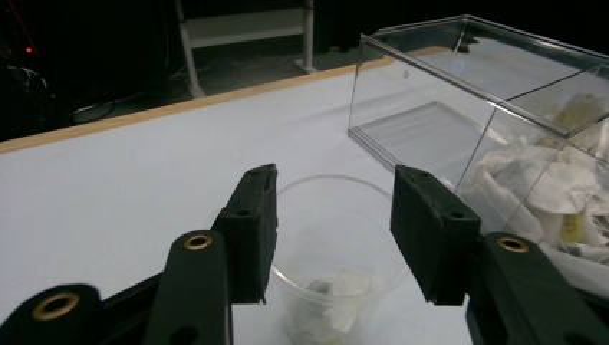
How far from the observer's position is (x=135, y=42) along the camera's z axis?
139.3cm

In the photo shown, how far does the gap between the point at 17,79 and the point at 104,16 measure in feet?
1.39

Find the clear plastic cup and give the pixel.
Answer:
(338,245)

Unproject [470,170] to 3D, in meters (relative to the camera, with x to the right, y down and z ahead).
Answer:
(0.125, -0.002, 0.234)

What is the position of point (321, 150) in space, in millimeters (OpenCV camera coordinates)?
(18, -25, 339)

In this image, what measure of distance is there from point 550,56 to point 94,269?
1.406ft

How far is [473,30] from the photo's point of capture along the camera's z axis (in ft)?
1.14

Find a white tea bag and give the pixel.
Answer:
(345, 288)

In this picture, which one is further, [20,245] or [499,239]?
[20,245]

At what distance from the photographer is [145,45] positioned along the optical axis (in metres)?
1.40

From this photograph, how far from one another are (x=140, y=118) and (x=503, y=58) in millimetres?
423

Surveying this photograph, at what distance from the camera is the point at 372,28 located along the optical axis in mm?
2408

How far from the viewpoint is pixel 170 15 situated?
63.61 inches

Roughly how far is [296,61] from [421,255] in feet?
7.22

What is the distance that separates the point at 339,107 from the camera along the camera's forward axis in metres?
0.41

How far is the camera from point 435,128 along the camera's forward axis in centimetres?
24.9

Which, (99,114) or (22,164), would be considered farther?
(99,114)

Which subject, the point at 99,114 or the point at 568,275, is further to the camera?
the point at 99,114

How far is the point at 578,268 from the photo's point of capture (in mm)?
195
